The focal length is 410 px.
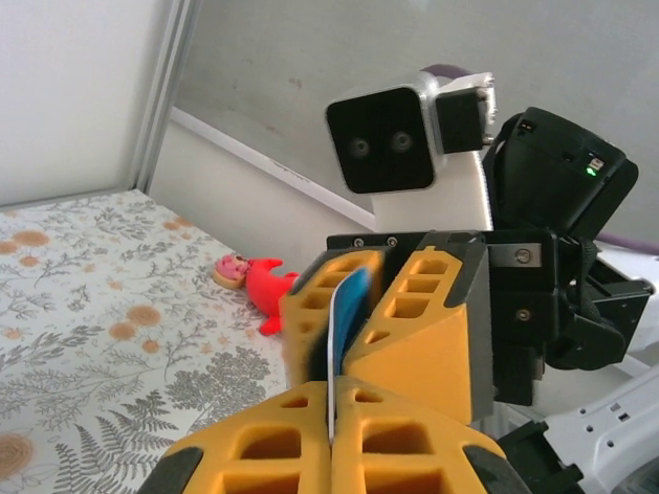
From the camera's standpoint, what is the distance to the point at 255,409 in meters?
0.08

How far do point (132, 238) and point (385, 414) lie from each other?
67.7cm

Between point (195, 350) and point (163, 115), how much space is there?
51.8 centimetres

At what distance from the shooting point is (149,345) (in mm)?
487

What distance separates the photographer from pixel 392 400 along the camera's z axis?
0.08 metres

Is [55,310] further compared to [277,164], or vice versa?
[277,164]

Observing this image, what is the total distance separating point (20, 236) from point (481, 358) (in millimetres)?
641

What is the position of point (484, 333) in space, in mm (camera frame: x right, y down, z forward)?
(47, 26, 125)

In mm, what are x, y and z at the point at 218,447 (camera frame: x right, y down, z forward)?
(-17, 31, 63)

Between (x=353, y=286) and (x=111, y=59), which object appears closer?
(x=353, y=286)

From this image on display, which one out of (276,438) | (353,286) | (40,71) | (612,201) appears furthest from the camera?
(40,71)

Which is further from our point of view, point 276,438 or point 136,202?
point 136,202

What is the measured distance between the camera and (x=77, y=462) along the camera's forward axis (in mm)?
344

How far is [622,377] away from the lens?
69.7 cm

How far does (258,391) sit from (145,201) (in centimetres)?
47.3

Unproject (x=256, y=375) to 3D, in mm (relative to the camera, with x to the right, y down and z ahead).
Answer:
(-93, 162, 519)

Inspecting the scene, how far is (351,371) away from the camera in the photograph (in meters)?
0.10

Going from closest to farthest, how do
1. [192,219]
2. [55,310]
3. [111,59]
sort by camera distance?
1. [55,310]
2. [111,59]
3. [192,219]

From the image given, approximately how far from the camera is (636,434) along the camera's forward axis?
0.35 meters

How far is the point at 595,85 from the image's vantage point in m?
0.61

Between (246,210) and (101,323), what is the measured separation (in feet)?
1.44

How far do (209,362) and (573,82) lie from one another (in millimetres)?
654

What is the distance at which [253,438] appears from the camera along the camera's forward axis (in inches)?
2.78
